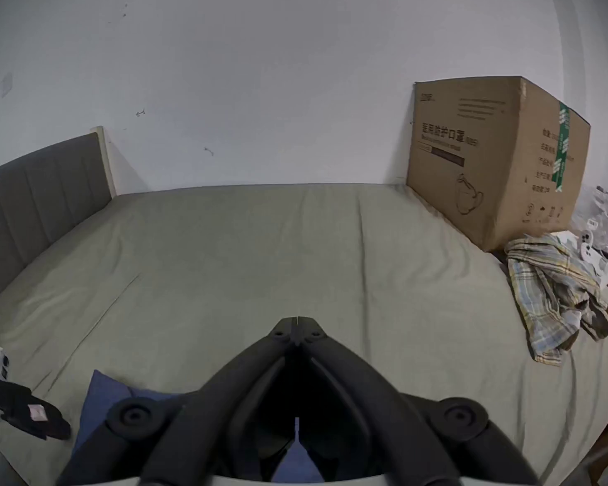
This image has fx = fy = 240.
Looking at pixel (256, 203) and pixel (192, 234), the camera sits closer to pixel (192, 234).
Pixel (347, 257) has a depth from the camera of 53.6 cm.
The z-distance from the camera to pixel (462, 162) is 63.2 cm.
